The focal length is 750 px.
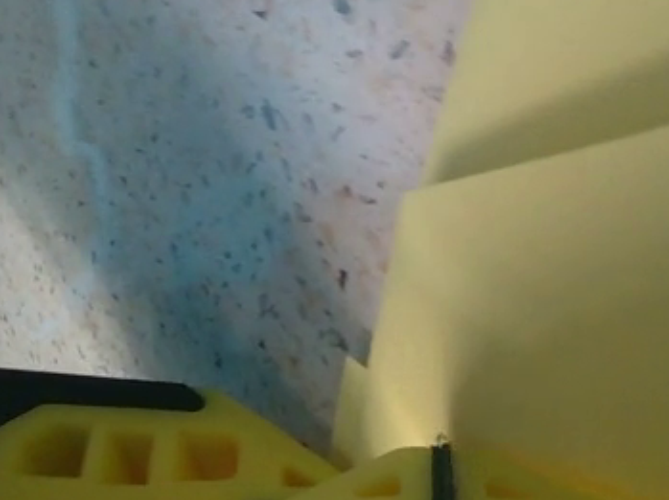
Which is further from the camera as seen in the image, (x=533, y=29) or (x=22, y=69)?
(x=22, y=69)

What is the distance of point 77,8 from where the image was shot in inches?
6.76

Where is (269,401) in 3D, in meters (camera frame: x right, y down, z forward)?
(-0.012, 0.029, 0.151)

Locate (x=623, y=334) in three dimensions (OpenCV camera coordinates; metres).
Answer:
(0.031, 0.009, 0.078)

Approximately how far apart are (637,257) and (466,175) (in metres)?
0.026

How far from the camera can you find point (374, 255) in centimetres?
11.3

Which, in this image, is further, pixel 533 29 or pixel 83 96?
pixel 83 96

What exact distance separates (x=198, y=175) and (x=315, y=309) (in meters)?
0.038

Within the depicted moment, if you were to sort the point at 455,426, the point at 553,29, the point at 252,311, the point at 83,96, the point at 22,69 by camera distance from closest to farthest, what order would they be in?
the point at 553,29 → the point at 455,426 → the point at 252,311 → the point at 83,96 → the point at 22,69

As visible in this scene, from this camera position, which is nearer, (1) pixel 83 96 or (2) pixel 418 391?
(2) pixel 418 391

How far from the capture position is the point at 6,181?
244mm

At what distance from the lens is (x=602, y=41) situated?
0.241 ft

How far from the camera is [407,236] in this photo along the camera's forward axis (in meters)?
0.104

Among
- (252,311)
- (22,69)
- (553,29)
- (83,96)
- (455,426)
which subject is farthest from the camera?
(22,69)

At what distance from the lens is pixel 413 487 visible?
0.263 feet

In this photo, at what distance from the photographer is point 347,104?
0.355 ft

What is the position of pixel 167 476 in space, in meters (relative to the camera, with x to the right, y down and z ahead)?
(-0.025, 0.035, 0.122)

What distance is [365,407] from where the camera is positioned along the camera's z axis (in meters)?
0.123

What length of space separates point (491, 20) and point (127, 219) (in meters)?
0.118

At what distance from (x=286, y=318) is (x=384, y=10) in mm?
61

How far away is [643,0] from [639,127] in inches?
0.49

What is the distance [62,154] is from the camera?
20.2 centimetres

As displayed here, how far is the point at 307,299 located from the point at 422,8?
5.6 cm
